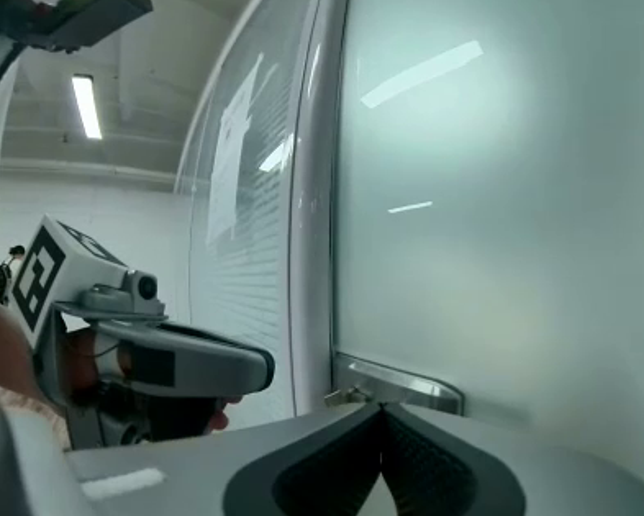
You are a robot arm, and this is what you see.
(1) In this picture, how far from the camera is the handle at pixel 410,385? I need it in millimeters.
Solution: 206 millimeters.
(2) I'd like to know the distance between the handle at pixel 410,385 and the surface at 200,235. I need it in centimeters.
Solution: 95.4 centimeters.
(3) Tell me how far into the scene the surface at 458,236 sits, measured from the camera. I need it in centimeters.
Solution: 18.7 centimeters.
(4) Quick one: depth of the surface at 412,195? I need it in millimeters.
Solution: 228 millimeters.
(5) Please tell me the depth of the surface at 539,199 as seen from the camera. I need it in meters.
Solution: 0.133 meters.
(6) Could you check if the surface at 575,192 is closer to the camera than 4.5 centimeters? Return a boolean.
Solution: False
